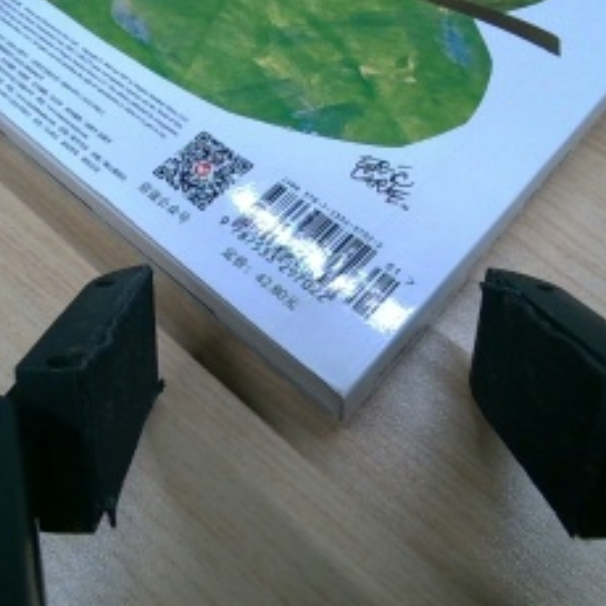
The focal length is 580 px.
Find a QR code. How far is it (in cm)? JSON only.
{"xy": [201, 172], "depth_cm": 10.0}
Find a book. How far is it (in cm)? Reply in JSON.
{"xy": [309, 127], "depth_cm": 10.2}
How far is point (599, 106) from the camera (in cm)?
11.3
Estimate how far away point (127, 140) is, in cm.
10.5
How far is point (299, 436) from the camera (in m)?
0.103
